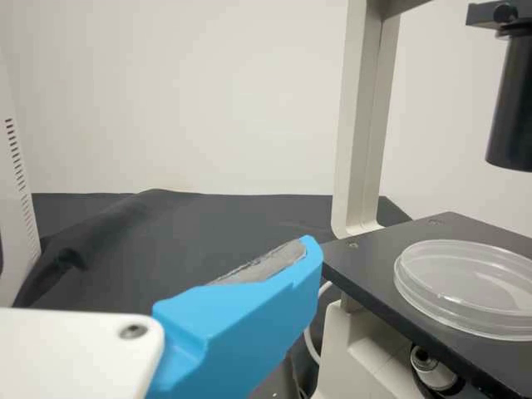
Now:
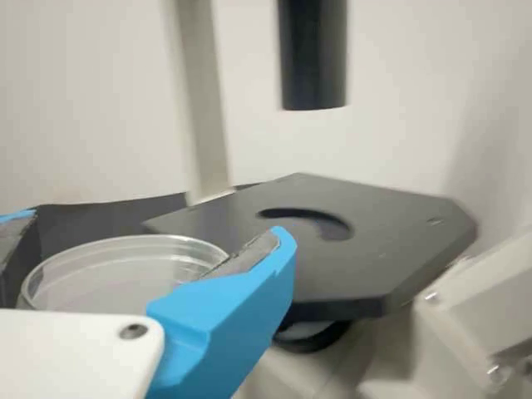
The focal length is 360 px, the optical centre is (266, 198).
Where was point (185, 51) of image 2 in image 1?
[358, 108]
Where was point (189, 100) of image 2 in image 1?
[350, 153]
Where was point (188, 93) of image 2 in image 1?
[350, 146]
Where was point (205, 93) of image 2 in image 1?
[366, 147]
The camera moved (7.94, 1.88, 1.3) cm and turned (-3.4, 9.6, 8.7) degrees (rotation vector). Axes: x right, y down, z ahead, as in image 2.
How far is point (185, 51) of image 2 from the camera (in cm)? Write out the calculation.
Match in image 1: (358, 108)
Lens distortion: small
Corrected for the turn = (358, 108) rotated by (3.4, -9.6, -8.7) degrees = (281, 79)
Parallax in x = 281 - 185 = 96 px
Pixels from centre = 281 - 266 = 15 px
Depth = (focal length * move right - pixels from centre * move ahead) / parallax = (360 * 7.94 - 15 * 1.3) / 96 = (2858.4 - 19.5) / 96 = 2838.9 / 96 = 29.6 cm
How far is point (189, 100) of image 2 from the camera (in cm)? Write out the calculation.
Match in image 1: (350, 153)
Lens distortion: small
Corrected for the turn = (350, 153) rotated by (3.4, -9.6, -8.7) degrees = (280, 125)
Parallax in x = 280 - 189 = 91 px
Pixels from centre = 280 - 266 = 14 px
Depth = (focal length * move right - pixels from centre * move ahead) / parallax = (360 * 7.94 - 14 * 1.3) / 91 = (2858.4 - 18.2) / 91 = 2840.2 / 91 = 31.2 cm
